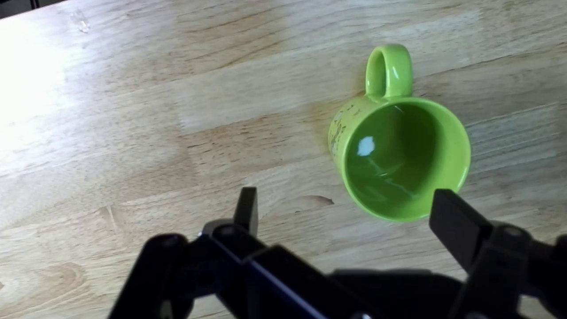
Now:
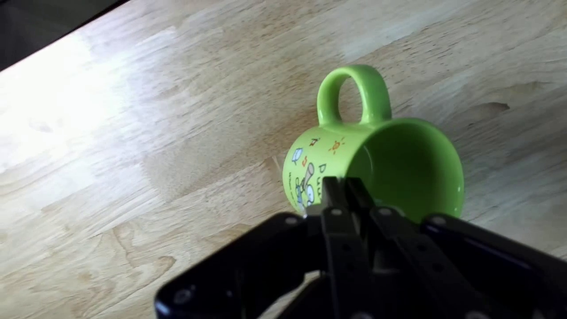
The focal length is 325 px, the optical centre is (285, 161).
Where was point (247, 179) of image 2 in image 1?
[81, 223]
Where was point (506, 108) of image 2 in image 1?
[331, 203]
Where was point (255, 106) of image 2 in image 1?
[93, 157]
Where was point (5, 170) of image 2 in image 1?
out of view
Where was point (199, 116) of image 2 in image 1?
[36, 155]
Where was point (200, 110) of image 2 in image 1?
[37, 150]
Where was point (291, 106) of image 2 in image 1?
[129, 163]
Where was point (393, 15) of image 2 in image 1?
[234, 99]
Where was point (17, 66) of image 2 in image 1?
out of view
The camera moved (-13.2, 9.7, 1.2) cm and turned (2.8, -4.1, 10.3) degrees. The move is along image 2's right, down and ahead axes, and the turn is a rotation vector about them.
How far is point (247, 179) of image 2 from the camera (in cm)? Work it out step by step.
Same point in image 1: (81, 223)
Lens distortion: small
Corrected for the turn = (81, 223) rotated by (-2.8, 4.1, -10.3) degrees = (125, 269)
Shift in x = 125 - 247 = -122 px
Pixels from centre = 125 - 285 = -160 px
Depth = (focal length * move right - pixels from centre * move ahead) / shift = (325 * (-13.2) - (-160) * 1.2) / (-122) = (-4290 - (-192)) / (-122) = -4098 / (-122) = 33.6 cm
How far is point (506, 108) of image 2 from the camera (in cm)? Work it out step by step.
Same point in image 1: (331, 203)
Lens distortion: small
Corrected for the turn = (331, 203) rotated by (-2.8, 4.1, -10.3) degrees = (364, 209)
Shift in x = 364 - 506 = -142 px
Pixels from centre = 364 - 285 = 79 px
Depth = (focal length * move right - pixels from centre * move ahead) / shift = (325 * (-13.2) - 79 * 1.2) / (-142) = (-4290 - 94.8) / (-142) = -4384.8 / (-142) = 30.9 cm
